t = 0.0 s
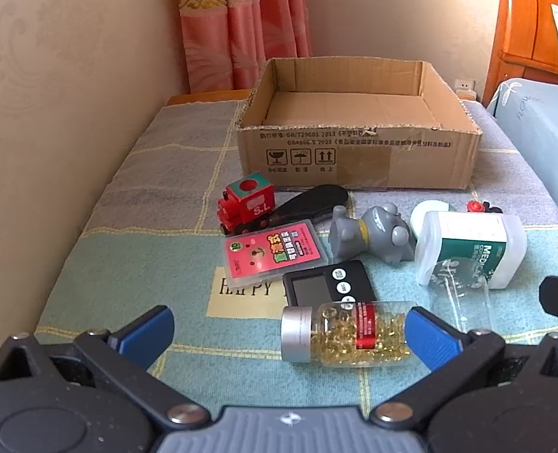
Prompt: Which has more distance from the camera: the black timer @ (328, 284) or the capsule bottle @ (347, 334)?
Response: The black timer

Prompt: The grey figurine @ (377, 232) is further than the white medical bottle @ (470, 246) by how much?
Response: Roughly 4.8 centimetres

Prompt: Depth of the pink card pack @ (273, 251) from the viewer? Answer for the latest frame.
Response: Roughly 31.3 centimetres

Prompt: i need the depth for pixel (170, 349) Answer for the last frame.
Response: Roughly 25.9 centimetres

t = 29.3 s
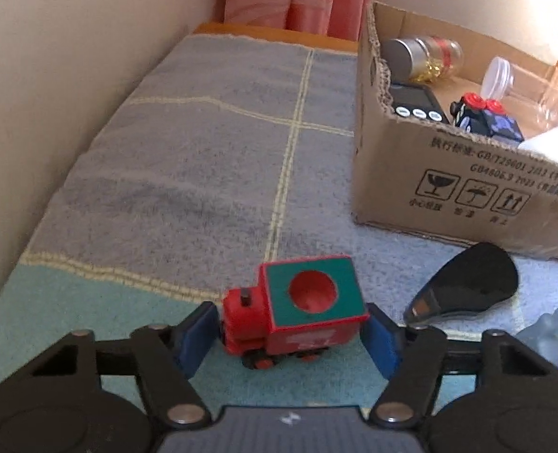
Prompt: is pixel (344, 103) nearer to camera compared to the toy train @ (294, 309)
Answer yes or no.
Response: No

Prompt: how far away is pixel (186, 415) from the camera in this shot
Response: Roughly 6.0 centimetres

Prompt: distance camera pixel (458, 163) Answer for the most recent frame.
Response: Roughly 15.6 centimetres

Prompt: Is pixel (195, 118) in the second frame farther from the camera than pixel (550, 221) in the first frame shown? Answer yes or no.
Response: No

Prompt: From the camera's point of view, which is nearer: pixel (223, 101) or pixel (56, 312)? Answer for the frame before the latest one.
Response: Pixel (56, 312)

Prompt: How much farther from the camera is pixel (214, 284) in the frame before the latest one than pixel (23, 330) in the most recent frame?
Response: 16.1 centimetres

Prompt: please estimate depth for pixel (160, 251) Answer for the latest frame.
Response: Roughly 18.1 centimetres

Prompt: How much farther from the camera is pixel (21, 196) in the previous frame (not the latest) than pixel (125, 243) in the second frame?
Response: 9.5 centimetres

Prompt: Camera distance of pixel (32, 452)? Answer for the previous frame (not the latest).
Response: Roughly 4.0 centimetres

